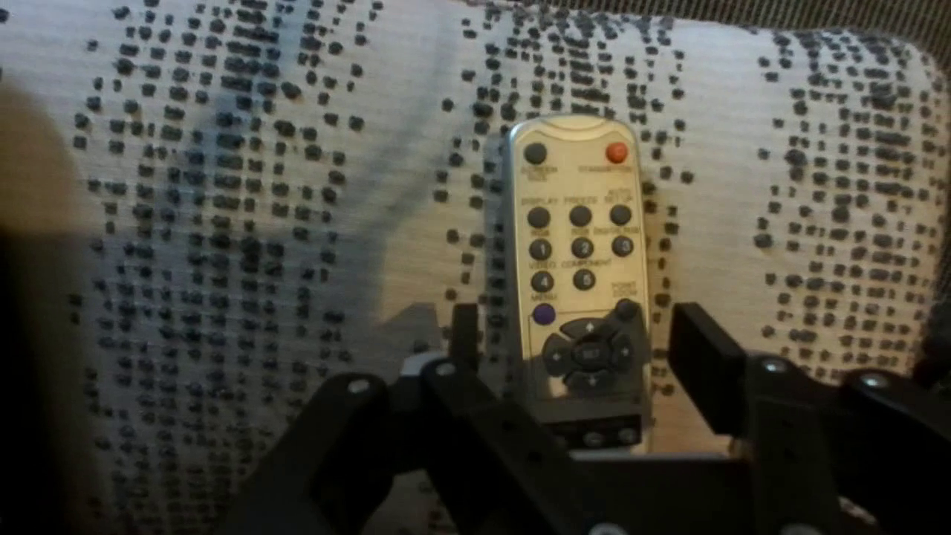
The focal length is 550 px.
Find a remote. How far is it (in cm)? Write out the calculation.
Pixel: (576, 261)
Endpoints: (507, 286), (647, 281)
Size in the image = √((647 − 507)² + (286 − 281)²) = 140 px
Physical size ≈ 4.8 cm
Depth = focal length × physical size / size in the image = 550 × 4.8 / 140 = 18.9 cm
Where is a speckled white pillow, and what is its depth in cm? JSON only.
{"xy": [252, 184], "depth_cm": 18.3}
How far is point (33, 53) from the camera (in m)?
0.18
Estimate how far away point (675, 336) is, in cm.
16.4
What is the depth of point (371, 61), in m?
0.19
